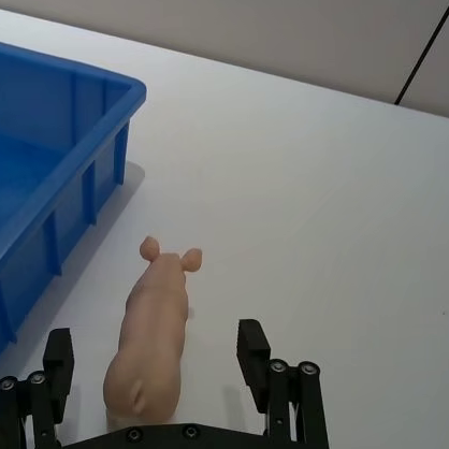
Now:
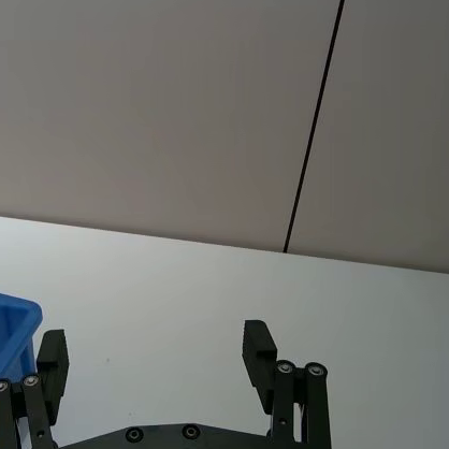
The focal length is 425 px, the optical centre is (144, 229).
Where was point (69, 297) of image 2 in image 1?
[155, 110]
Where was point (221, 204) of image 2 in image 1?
[338, 36]
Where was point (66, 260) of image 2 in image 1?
[151, 76]
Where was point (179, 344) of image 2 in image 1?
[276, 170]
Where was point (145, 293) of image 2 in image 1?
[238, 119]
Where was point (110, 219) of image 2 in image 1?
[200, 43]
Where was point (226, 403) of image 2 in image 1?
[326, 230]
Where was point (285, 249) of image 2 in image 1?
[398, 101]
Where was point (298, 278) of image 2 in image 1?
[411, 132]
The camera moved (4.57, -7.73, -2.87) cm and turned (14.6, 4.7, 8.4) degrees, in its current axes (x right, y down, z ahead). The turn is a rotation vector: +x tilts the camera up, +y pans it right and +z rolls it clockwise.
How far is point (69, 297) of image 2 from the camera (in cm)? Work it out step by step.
Match in image 1: (155, 110)
Lens distortion: small
Corrected for the turn = (155, 110) rotated by (-14.6, -4.7, -8.4) degrees = (111, 223)
Parallax in y = 223 - 297 = -74 px
Pixels from centre = 223 - 229 = -6 px
Depth = (focal length × move down - pixels from centre × move ahead) / parallax = (425 × (-7.73) - (-6) × (-2.87)) / (-74) = (-3285.25 - 17.22) / (-74) = -3302.47 / (-74) = 44.6 cm
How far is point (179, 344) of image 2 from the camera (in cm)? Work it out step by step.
Match in image 1: (276, 170)
Lens distortion: small
Corrected for the turn = (276, 170) rotated by (-14.6, -4.7, -8.4) degrees = (236, 263)
Parallax in y = 263 - 344 = -81 px
Pixels from centre = 263 - 229 = 34 px
Depth = (focal length × move down - pixels from centre × move ahead) / parallax = (425 × (-7.73) - 34 × (-2.87)) / (-81) = (-3285.25 - (-97.58)) / (-81) = -3187.67 / (-81) = 39.4 cm
